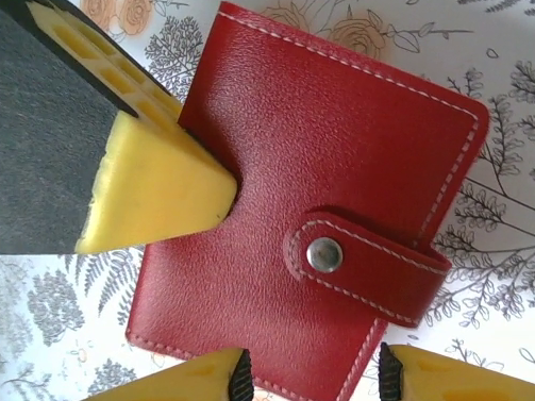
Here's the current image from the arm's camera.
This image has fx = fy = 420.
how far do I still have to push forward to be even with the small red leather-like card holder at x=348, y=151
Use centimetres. 3.4
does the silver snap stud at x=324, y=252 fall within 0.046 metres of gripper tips yes
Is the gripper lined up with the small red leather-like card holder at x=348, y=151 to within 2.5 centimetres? no
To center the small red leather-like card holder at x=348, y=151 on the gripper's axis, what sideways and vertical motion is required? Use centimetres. 0.9 right and 3.9 up
